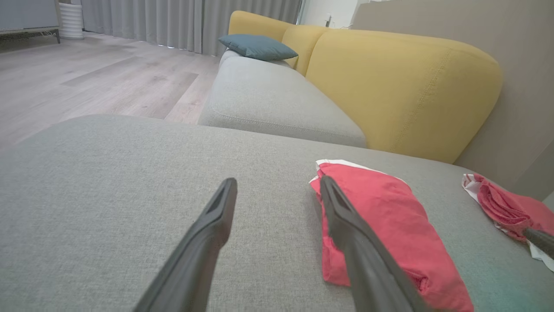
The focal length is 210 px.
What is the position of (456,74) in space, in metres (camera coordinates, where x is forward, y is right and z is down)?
(0.565, 0.498, -0.253)

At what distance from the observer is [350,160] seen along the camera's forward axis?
1.384 feet

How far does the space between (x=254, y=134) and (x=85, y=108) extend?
46.87 inches

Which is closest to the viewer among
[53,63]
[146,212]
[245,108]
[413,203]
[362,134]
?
[146,212]

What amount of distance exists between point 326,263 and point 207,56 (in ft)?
11.88

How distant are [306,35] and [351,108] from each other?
43.33 inches

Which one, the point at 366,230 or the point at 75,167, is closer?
the point at 366,230

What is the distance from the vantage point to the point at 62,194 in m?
0.22

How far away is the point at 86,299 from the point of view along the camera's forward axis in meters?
0.15

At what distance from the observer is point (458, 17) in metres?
0.81

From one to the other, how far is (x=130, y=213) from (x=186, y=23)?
3735mm

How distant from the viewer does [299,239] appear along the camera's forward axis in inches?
9.18

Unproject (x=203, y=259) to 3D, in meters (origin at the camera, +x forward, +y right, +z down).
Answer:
(0.066, -0.023, 0.030)

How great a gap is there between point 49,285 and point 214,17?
12.464 ft

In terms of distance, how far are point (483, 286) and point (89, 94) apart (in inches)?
71.29

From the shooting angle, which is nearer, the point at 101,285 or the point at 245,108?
the point at 101,285

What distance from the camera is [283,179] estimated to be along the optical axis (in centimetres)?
31.4

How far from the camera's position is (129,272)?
17.0cm

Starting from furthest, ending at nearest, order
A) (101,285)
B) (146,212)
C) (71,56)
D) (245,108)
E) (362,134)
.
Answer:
(71,56), (362,134), (245,108), (146,212), (101,285)

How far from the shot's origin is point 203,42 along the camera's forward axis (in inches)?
127.36

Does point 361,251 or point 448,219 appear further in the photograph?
point 448,219

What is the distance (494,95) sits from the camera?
0.61 m

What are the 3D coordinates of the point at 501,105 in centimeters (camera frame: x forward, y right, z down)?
(64.8, 72.7, -19.5)
